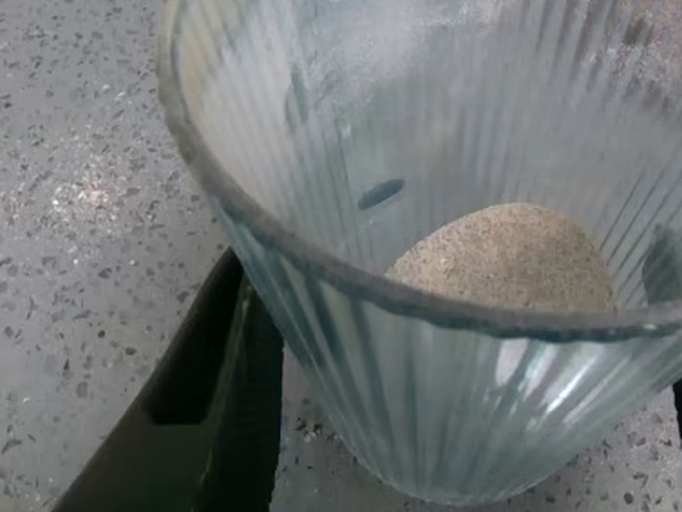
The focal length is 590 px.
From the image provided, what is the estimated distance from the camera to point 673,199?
0.11 meters

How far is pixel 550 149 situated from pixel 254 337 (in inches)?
3.26

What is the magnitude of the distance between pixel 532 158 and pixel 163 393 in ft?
0.33

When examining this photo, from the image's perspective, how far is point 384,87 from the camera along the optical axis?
125 mm

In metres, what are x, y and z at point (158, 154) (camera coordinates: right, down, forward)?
(-0.059, -0.033, 0.202)

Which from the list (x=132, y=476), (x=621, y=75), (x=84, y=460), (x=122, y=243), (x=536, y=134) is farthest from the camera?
(x=122, y=243)

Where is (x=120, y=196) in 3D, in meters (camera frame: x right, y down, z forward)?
(-0.068, -0.019, 0.195)

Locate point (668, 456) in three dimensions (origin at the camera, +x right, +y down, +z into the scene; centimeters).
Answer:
(8.7, 5.4, 14.4)

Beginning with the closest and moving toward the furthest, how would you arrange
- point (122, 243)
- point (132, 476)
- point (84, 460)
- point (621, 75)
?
point (132, 476), point (621, 75), point (84, 460), point (122, 243)

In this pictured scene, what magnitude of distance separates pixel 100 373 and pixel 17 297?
36 millimetres

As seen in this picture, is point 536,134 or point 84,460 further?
point 84,460

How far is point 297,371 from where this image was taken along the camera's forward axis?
163 mm

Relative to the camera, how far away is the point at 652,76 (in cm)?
10.4

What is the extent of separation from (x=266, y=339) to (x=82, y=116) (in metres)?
0.15

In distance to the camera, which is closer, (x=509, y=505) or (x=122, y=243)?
(x=509, y=505)

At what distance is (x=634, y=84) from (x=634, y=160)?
16mm

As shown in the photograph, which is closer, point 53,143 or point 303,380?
point 303,380

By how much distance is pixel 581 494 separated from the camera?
0.14 metres

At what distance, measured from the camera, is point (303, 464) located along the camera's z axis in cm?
15.1

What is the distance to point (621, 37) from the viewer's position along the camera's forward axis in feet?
0.35

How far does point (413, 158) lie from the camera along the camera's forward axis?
143 millimetres

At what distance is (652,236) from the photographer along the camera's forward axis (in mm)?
114

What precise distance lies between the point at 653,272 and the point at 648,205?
0.046 feet
